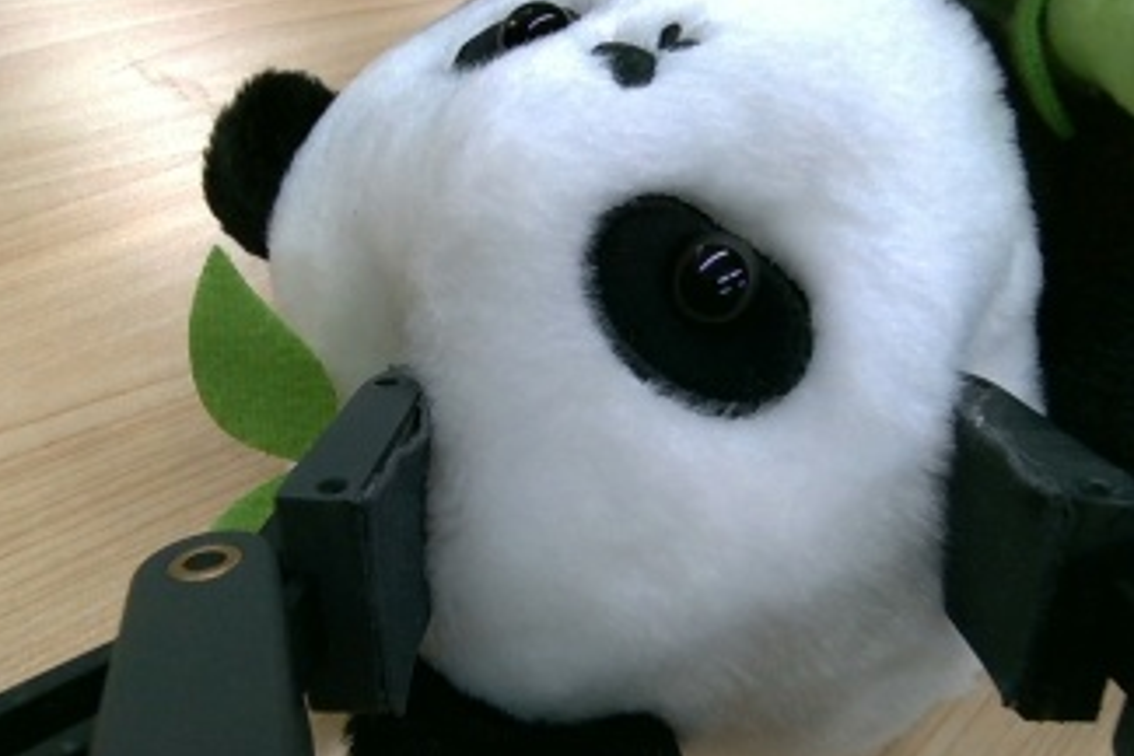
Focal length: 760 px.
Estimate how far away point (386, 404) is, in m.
0.087
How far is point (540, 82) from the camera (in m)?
0.099
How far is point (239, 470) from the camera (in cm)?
15.7
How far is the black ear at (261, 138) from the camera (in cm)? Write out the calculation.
Real size ≈ 3.1 cm
Opposite edges: (224, 230), (288, 74)
Apparent size = √((288 − 224)² + (230 − 74)²) = 169 px
Distance = focal length × real size ÷ apparent size = 760 × 3.1 ÷ 169 = 13.9 cm
